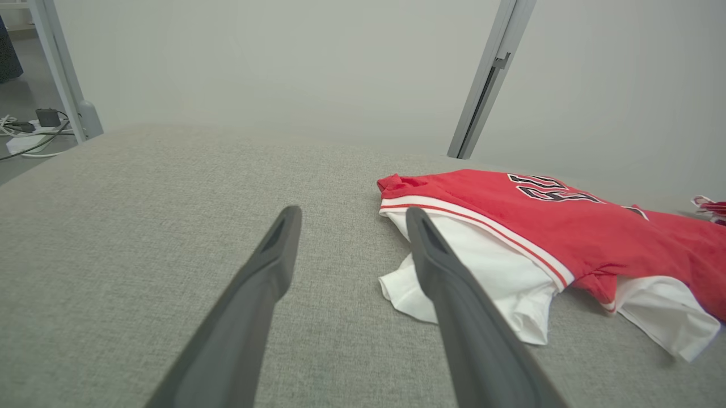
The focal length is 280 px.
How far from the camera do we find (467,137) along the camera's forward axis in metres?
0.731

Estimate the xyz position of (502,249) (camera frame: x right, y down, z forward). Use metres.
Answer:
(0.105, 0.041, 0.207)

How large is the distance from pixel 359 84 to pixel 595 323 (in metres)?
0.606

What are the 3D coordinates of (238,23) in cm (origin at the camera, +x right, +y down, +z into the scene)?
(-26.8, -37.6, 59.8)

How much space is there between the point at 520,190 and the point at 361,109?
0.494 meters

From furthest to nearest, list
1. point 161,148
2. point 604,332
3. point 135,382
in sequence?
point 161,148, point 604,332, point 135,382

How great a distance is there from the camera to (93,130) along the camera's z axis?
0.761 m

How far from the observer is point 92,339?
145mm

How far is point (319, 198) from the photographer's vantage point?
0.907ft

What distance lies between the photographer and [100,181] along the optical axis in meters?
0.262

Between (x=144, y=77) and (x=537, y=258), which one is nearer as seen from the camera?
(x=537, y=258)

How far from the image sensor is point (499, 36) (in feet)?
1.914

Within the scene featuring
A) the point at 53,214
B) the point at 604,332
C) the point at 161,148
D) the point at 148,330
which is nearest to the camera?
the point at 148,330

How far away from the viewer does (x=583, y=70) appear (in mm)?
604

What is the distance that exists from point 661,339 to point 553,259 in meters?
0.101

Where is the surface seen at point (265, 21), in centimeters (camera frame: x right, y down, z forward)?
(-20.8, -37.6, 59.4)

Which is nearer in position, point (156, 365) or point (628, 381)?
point (156, 365)

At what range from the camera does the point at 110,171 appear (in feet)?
0.914

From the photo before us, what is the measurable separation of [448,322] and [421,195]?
17.9 centimetres

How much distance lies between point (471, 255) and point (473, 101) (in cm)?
57.4

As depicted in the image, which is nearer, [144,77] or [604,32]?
[604,32]

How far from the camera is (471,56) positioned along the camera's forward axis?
60.9 cm

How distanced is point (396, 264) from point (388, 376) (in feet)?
0.264
